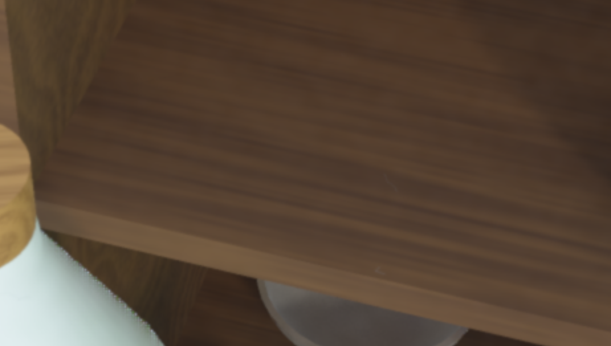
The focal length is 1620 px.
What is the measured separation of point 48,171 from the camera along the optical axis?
17.63 inches

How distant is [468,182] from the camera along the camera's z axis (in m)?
0.45

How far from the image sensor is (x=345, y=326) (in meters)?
0.68

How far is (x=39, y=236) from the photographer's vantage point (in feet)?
1.08

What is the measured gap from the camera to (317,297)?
2.254 ft

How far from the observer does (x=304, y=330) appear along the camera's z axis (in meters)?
0.67

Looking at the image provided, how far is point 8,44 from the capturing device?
0.40 m

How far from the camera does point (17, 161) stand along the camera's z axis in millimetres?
318

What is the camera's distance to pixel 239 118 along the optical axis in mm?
467
